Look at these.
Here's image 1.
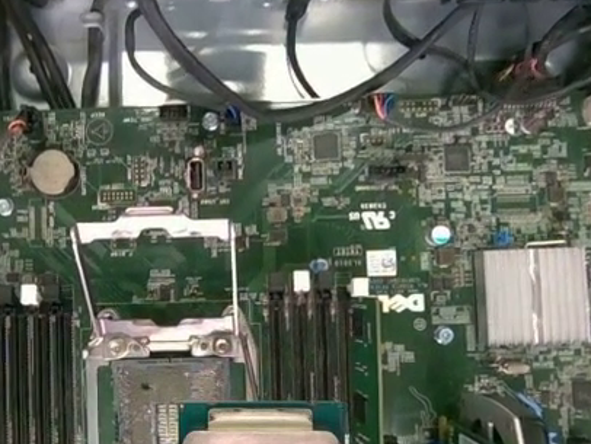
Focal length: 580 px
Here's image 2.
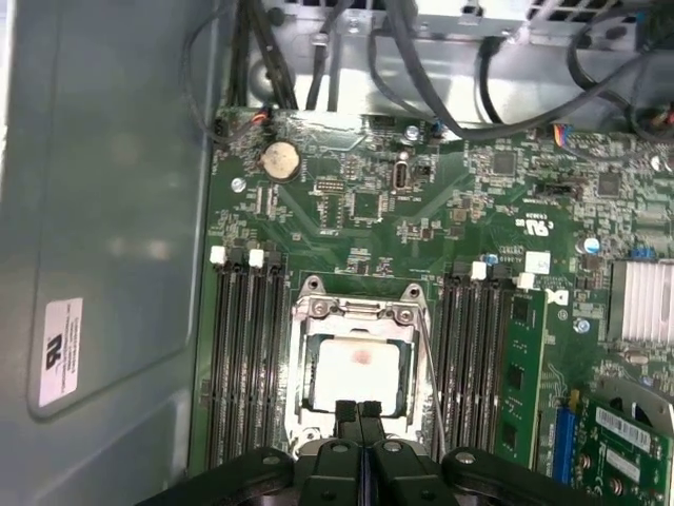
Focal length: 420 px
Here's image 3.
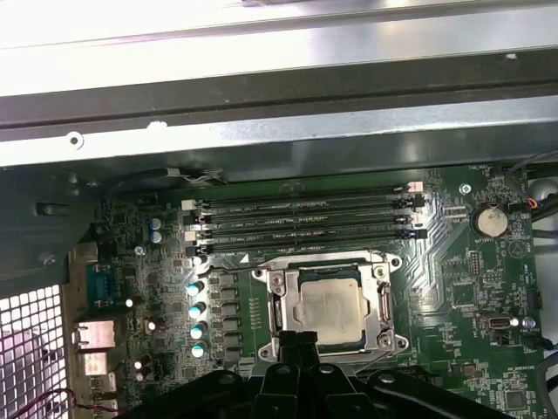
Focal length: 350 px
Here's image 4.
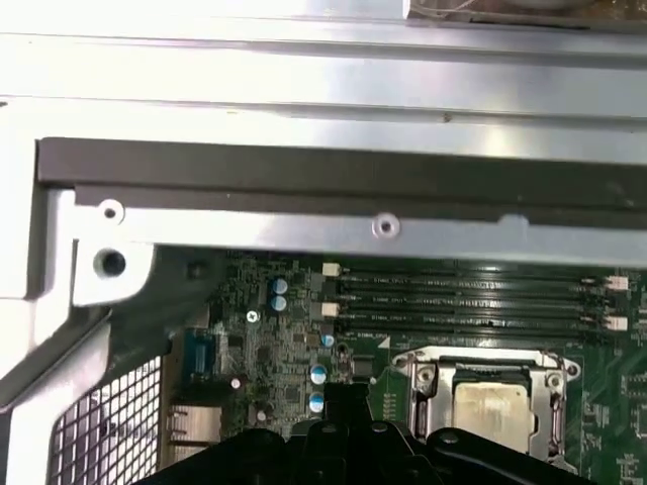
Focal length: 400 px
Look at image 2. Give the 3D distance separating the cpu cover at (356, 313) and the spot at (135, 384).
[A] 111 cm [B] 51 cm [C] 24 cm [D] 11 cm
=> D
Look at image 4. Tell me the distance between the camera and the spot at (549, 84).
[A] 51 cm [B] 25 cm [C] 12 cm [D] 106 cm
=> B
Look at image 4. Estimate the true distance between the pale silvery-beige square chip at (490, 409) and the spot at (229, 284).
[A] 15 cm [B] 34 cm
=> A
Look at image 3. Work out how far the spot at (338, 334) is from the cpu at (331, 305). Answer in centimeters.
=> 2 cm
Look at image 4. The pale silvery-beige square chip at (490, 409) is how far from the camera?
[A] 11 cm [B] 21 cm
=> B
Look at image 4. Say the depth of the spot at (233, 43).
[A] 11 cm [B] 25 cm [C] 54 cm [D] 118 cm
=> B
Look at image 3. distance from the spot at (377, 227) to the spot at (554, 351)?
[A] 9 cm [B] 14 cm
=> B
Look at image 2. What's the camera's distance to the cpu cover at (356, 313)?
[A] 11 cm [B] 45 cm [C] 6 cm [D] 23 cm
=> D
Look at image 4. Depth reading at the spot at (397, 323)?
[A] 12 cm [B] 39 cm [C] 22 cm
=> C
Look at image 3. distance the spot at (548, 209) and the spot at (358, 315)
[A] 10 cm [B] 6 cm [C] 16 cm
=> C
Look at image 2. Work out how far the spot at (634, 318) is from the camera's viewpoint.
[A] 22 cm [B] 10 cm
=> A
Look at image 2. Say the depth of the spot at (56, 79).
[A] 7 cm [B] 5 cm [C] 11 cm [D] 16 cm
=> C
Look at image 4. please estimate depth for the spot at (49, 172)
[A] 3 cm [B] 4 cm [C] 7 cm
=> C
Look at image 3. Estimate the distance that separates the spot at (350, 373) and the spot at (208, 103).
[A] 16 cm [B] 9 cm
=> B
